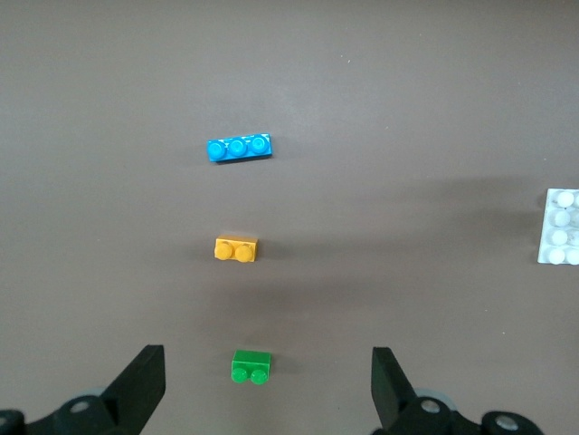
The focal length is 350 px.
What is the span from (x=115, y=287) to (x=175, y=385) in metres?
0.205

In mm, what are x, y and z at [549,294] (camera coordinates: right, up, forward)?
(449, -126, 606)

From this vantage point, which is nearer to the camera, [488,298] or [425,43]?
[425,43]

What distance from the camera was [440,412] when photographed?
101 mm

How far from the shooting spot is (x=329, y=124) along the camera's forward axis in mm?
559

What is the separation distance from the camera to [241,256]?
1.772 ft

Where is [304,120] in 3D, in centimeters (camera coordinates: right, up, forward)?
(1.9, 16.0, 55.8)

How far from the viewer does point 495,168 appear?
572mm

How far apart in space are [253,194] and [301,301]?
0.199m

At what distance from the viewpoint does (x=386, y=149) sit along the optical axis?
1.857 ft

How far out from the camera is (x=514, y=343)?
618mm

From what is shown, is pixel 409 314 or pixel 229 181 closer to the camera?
pixel 229 181

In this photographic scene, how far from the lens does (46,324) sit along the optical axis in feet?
1.977

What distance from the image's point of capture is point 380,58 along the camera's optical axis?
1.786ft

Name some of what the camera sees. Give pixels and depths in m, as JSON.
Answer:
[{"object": "yellow block", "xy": [236, 249], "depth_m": 0.540}, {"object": "green brick", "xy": [251, 368], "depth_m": 0.577}, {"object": "blue brick", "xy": [239, 148], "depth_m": 0.515}]

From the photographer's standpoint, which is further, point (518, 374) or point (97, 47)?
point (518, 374)

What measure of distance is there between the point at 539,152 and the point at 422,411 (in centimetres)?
61.8

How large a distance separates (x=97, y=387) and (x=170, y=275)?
245 mm
